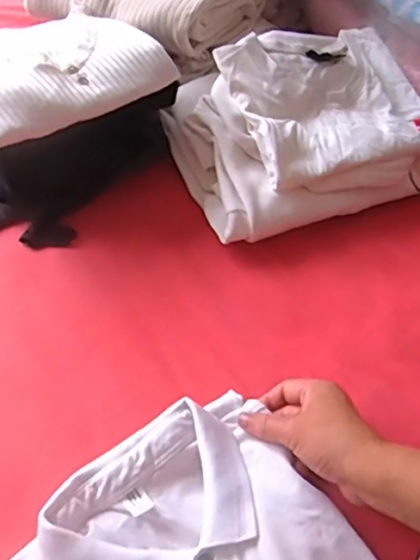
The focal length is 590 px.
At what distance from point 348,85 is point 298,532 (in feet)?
1.599

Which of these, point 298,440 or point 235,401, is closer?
point 298,440

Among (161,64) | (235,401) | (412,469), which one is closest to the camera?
(412,469)

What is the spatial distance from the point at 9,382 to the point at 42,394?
0.110 feet

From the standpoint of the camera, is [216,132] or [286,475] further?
[216,132]

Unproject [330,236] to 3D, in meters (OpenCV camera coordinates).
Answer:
(0.139, -0.051, 0.666)

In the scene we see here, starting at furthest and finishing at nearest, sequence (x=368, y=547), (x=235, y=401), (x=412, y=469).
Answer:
(x=235, y=401)
(x=368, y=547)
(x=412, y=469)

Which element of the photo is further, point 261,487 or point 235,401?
point 235,401

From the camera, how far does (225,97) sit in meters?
0.674

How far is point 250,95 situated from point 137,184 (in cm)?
17.8

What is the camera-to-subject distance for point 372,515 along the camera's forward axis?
1.596 feet

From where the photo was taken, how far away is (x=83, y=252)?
2.216ft

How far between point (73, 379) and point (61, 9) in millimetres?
502

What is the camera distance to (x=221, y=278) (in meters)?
0.648

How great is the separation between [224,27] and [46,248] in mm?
395

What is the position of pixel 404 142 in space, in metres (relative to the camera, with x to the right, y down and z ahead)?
(0.229, -0.162, 0.660)

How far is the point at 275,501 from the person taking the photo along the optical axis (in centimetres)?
49.8

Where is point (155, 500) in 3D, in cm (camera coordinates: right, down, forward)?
(-4.0, 16.7, 51.2)

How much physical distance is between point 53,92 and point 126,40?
11.8 cm

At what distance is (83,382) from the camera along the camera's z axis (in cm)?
59.6

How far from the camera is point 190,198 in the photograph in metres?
0.711

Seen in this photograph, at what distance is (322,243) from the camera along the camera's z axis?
0.662 meters

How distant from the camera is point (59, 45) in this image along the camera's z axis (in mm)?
648
